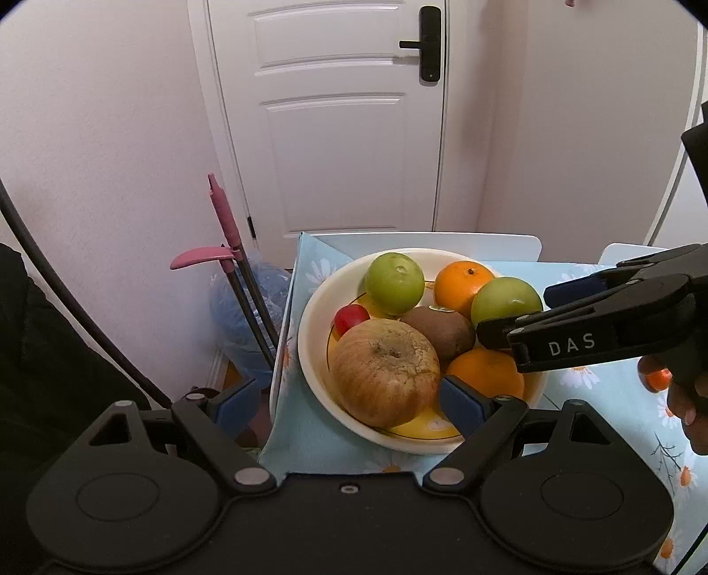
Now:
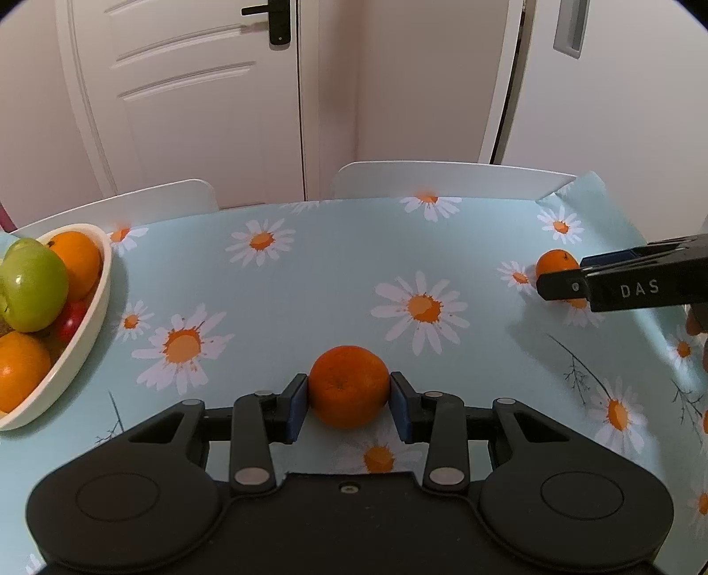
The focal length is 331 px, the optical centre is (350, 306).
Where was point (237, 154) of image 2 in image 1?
[377, 179]
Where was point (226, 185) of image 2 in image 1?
[362, 207]
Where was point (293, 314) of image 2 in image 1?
hidden
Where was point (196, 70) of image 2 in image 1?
[347, 92]
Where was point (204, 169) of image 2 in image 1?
[342, 189]
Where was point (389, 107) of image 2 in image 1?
[544, 163]
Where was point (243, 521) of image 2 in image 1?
on the gripper
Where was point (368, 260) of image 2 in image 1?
hidden
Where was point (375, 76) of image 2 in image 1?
[523, 129]
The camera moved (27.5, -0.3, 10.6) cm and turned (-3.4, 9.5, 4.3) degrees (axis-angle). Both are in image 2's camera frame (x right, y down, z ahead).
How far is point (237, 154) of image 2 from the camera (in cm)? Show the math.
In image 1: (377, 179)
Lens distortion: too large to triangulate
Depth by eye: about 104.8 cm
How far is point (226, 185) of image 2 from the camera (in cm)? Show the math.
In image 1: (362, 207)
Lens distortion: too large to triangulate
Depth by eye: about 114.0 cm
